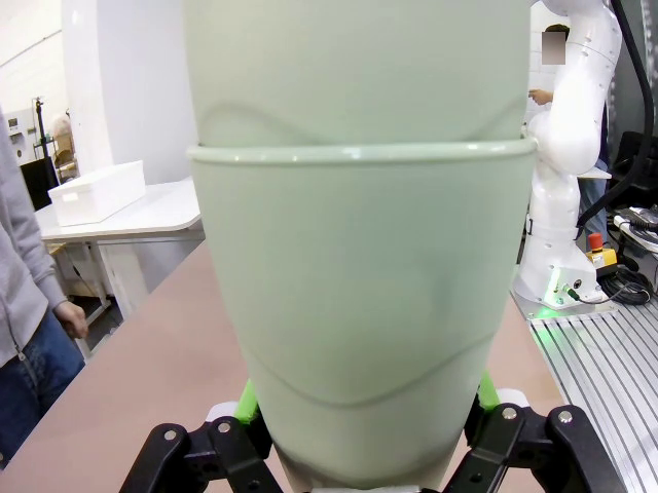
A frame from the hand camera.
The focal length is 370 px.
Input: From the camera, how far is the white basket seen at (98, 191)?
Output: 1.103 metres.
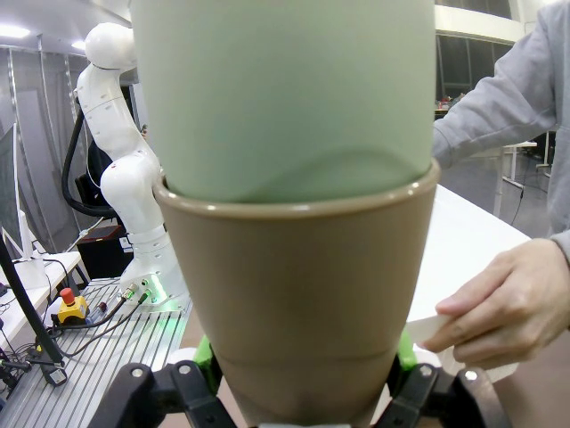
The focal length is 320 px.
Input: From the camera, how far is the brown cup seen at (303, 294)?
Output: 0.067 metres.
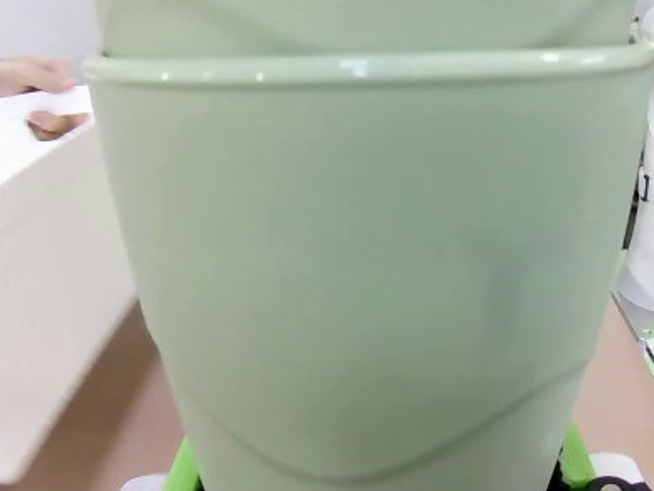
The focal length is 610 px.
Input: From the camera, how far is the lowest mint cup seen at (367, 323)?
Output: 0.067 metres.
